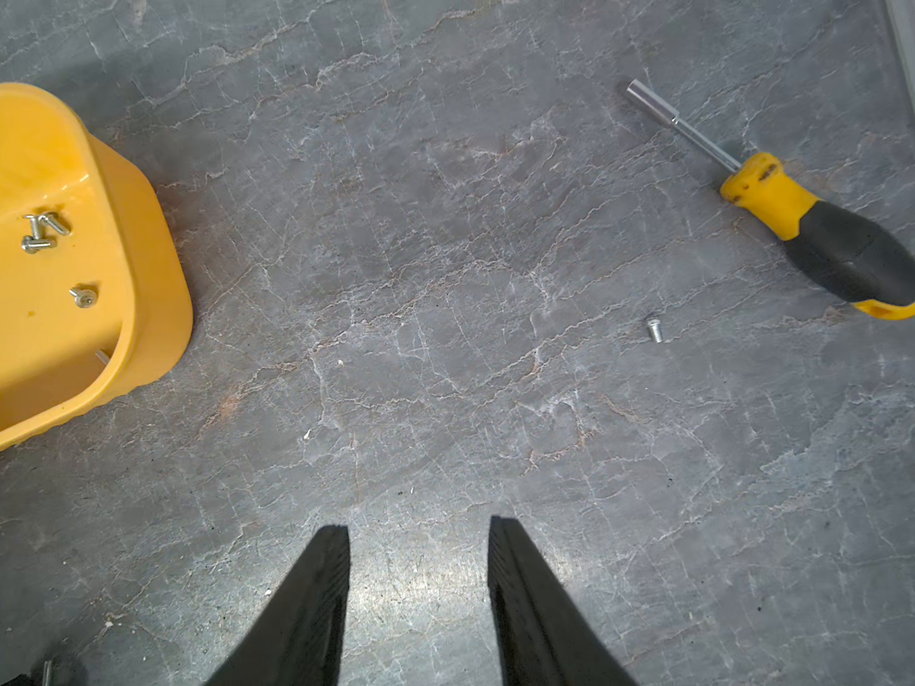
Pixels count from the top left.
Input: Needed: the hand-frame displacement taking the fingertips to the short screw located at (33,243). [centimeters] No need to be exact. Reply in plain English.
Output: 26 cm left, 2 cm up and 19 cm forward, relative to the hand.
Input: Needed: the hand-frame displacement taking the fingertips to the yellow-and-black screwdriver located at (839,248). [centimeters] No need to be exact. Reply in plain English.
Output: 21 cm right, 4 cm up and 13 cm forward, relative to the hand.
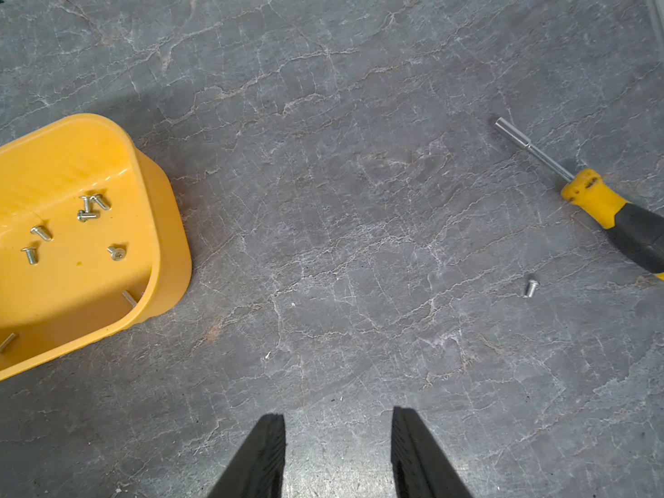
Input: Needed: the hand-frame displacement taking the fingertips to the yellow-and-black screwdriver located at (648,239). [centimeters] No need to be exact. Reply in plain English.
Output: 23 cm right, 0 cm up and 15 cm forward, relative to the hand.
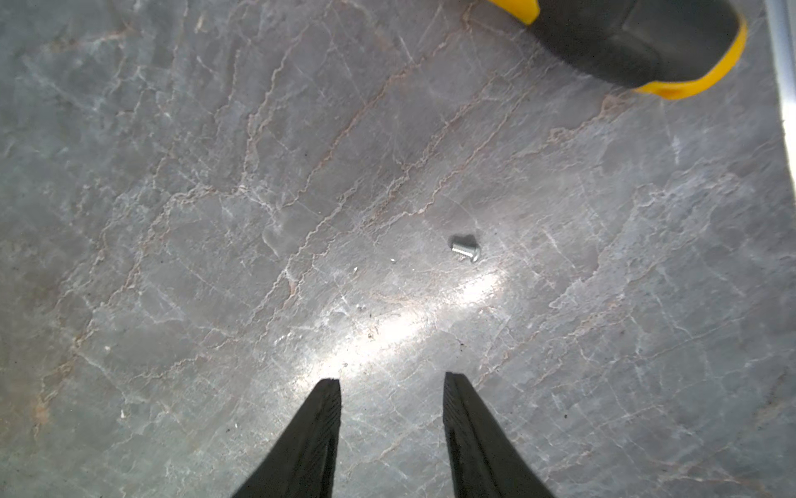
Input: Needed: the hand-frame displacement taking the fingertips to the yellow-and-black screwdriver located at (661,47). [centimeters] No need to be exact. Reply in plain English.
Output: 9 cm right, 10 cm up and 4 cm forward, relative to the hand.
